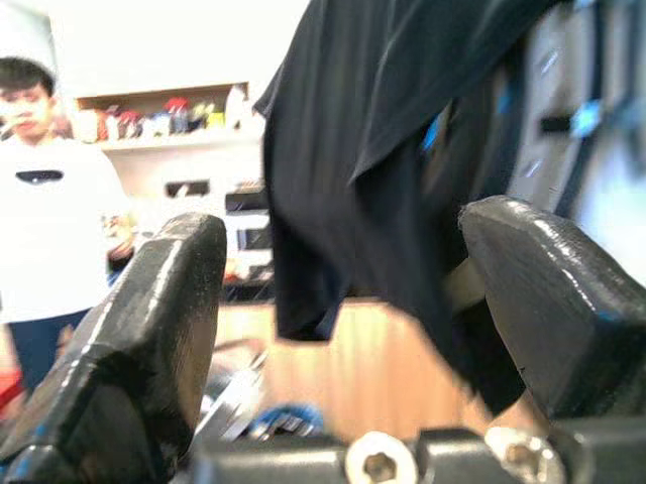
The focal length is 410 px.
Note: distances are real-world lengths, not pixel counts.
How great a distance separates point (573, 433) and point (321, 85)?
454 mm

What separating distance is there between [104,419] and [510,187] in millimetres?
318

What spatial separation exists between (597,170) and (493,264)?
24.5 centimetres

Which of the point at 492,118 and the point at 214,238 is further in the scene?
the point at 492,118

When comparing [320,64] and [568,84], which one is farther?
[320,64]

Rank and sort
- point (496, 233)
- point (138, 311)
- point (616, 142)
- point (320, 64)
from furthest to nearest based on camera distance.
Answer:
point (320, 64)
point (616, 142)
point (496, 233)
point (138, 311)

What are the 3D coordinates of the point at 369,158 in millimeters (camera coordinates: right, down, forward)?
(37, -62, 323)

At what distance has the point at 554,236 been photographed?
0.07m

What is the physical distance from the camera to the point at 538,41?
0.28m

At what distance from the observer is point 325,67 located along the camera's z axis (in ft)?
1.49

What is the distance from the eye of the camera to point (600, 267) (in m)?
0.06

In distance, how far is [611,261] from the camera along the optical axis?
0.217 feet

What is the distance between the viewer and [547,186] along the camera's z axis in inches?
11.47

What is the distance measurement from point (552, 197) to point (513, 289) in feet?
0.81

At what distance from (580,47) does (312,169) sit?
0.939 feet

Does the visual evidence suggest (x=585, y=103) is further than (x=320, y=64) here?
No

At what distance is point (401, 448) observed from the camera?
0.06 meters

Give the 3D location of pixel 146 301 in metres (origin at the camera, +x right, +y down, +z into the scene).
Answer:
(-0.026, 0.010, 0.061)

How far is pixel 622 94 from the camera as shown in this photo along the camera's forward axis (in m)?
0.26

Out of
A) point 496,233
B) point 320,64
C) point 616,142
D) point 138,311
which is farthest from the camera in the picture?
point 320,64

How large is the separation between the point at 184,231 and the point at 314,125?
41.9 cm

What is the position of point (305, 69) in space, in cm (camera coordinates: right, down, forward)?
(-2.1, -20.3, 49.1)

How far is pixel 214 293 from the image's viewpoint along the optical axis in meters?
0.09
